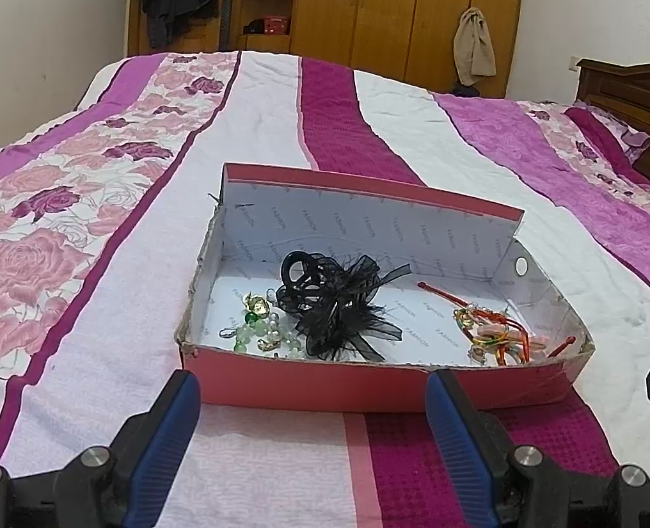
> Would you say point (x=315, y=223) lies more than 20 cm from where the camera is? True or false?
True.
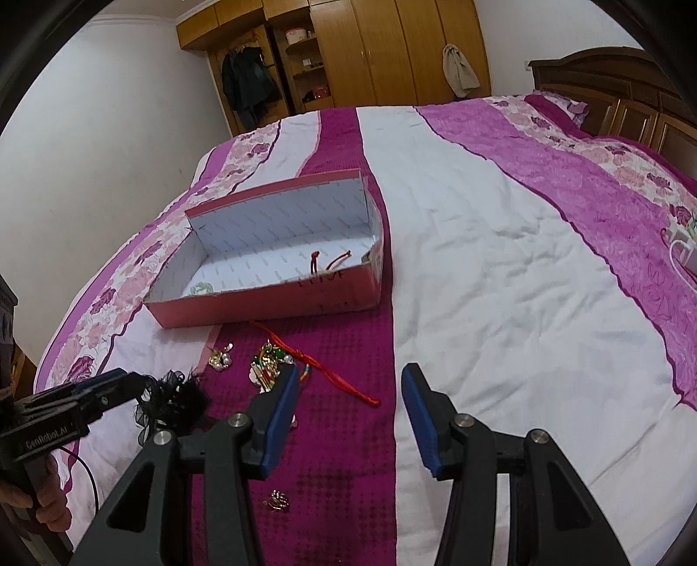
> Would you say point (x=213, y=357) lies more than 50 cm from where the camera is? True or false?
False.
